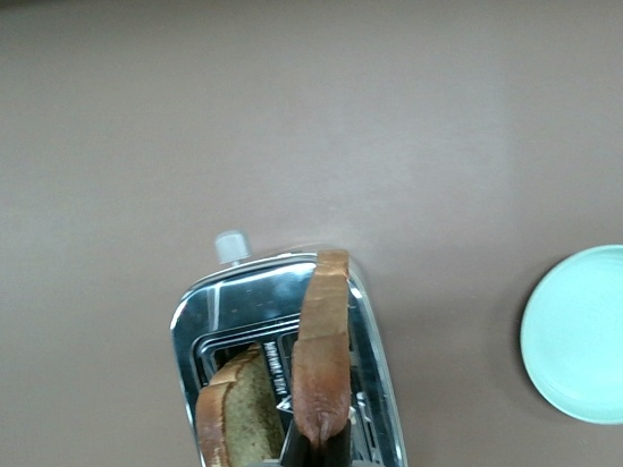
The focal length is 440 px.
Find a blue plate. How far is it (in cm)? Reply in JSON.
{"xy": [612, 331], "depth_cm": 49.1}
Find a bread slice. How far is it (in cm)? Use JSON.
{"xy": [238, 425], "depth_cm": 30.3}
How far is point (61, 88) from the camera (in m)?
0.487
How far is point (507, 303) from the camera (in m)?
0.497
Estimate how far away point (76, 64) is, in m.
0.484
